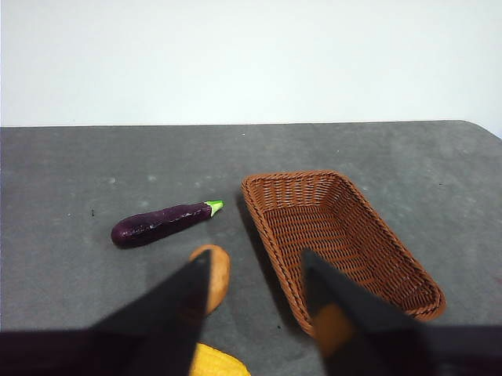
Best lateral move for the gripper to clear the purple eggplant: right.
As viewed by the camera, the yellow corn cob sits, relative to the gripper fingers, on the left.
The purple eggplant is the target; the vertical direction the yellow corn cob needs to travel in the image is up.
